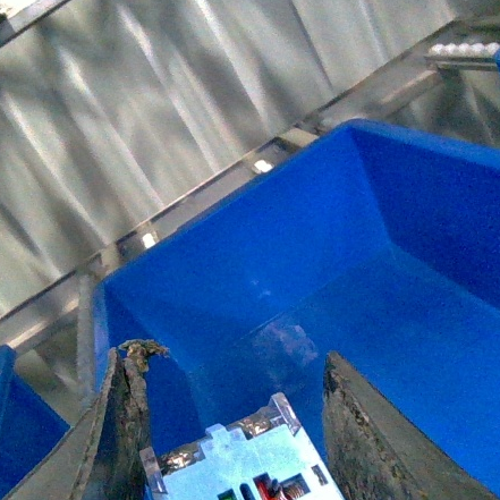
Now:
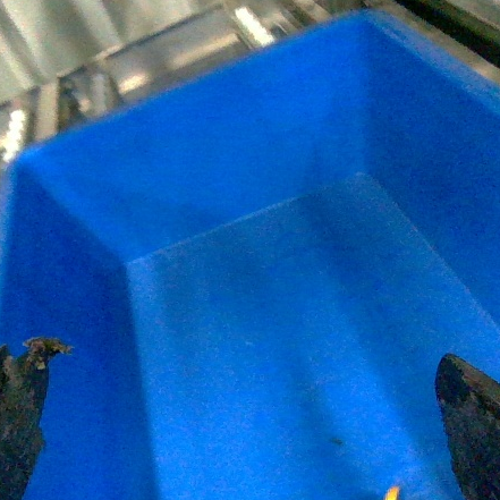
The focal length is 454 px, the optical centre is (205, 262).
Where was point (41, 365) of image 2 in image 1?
on the gripper
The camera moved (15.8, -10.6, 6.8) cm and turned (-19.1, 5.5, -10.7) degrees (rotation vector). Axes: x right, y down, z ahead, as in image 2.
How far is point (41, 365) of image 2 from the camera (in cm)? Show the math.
Same point in image 1: it moves with the camera, so can't triangulate
Depth by eye ≈ 9.3 cm
